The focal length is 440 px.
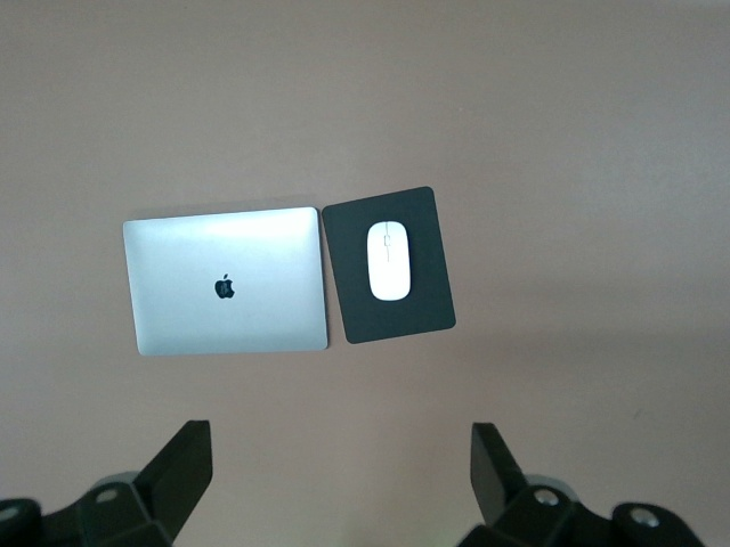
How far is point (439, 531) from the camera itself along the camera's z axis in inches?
26.97

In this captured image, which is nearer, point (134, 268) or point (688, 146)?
point (688, 146)

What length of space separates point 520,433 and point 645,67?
0.537 m

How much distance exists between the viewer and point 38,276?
0.703 metres

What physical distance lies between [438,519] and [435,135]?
58.0cm

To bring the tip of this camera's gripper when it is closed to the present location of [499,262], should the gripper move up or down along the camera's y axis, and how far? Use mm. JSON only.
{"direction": "up", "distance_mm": 85}

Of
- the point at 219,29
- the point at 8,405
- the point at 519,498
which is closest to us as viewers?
the point at 519,498

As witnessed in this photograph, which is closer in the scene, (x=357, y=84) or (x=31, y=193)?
(x=357, y=84)

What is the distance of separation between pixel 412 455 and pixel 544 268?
1.124 ft

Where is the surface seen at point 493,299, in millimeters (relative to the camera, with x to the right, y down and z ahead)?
(180, 30, 637)

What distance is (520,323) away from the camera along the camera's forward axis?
2.092 ft

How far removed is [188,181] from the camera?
0.662 metres

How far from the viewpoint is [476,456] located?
143 mm

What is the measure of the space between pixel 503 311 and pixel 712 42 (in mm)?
442

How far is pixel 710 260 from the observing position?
0.603 metres

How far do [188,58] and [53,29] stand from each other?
0.215m

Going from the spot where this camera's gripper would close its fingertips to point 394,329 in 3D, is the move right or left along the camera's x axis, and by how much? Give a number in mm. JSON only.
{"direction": "right", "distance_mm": 48}

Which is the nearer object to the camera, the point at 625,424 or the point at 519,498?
the point at 519,498

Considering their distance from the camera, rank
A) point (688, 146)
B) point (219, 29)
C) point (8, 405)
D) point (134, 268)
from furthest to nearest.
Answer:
point (8, 405)
point (134, 268)
point (219, 29)
point (688, 146)

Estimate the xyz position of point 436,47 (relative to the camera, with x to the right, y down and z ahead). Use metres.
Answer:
(0.093, -0.320, 0.607)

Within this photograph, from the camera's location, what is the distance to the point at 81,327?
2.314ft

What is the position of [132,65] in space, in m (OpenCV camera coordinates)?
(-0.350, -0.317, 0.650)

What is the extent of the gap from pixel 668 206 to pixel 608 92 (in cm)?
17.6

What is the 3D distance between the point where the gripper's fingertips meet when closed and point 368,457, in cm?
56.1

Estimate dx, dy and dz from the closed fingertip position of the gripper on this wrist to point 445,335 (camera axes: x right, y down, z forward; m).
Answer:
(0.123, 0.022, 0.486)

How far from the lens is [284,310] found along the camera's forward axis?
0.660 metres

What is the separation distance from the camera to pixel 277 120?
25.15 inches
